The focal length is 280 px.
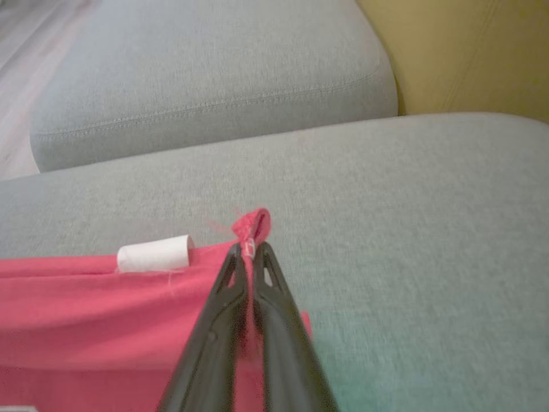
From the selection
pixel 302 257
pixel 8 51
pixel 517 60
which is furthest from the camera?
pixel 8 51

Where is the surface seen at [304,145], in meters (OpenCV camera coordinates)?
(0.027, -0.055, 0.264)

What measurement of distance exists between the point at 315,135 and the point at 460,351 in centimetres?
20.2

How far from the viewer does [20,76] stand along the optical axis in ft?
4.172

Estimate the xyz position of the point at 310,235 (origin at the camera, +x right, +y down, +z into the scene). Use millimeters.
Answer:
(24, 20, 191)

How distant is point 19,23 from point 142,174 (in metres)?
2.533

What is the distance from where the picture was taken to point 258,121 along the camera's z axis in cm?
37.5

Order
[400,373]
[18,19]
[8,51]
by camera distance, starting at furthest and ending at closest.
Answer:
[18,19] → [8,51] → [400,373]

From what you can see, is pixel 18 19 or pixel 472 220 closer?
pixel 472 220

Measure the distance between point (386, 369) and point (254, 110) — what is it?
32.0 cm

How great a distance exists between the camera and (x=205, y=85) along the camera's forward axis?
373 millimetres

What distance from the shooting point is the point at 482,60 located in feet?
1.064

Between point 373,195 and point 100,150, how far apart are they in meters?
0.364

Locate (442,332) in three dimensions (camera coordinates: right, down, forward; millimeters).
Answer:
(88, 66, 149)

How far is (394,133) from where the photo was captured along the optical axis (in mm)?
267

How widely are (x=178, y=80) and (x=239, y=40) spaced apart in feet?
0.338

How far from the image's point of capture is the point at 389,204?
20.6cm

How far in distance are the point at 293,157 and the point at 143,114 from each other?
0.239 m

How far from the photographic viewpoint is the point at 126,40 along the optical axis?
440 millimetres

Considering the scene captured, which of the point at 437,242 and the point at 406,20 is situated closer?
the point at 437,242

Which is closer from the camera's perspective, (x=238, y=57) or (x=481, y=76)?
(x=481, y=76)

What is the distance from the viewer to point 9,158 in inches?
35.42

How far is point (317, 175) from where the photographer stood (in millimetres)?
231
